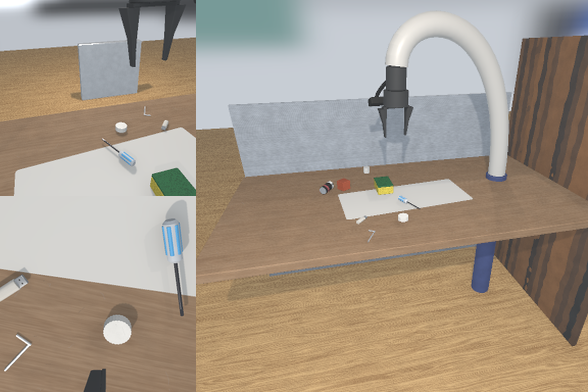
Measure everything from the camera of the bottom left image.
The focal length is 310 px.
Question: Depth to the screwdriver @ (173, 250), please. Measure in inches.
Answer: 13.2 inches.

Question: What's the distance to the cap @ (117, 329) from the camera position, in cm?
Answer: 38.8 centimeters.

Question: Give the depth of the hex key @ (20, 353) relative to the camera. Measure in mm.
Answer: 430 millimeters.

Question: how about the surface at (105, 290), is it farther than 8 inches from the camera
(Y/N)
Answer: Y.

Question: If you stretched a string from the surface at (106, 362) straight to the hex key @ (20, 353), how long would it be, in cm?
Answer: 11.7 centimeters.

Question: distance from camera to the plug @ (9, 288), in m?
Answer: 0.380 meters.

